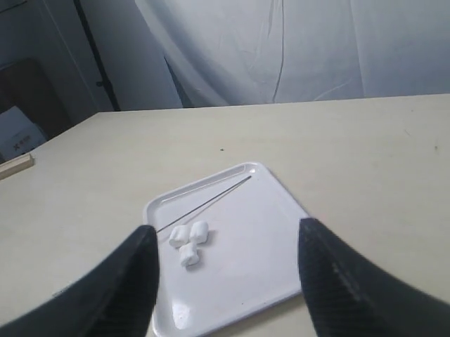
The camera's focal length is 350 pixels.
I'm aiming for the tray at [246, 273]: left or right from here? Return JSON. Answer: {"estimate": "right"}
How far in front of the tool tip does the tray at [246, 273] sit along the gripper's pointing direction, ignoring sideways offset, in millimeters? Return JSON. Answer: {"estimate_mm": 198}
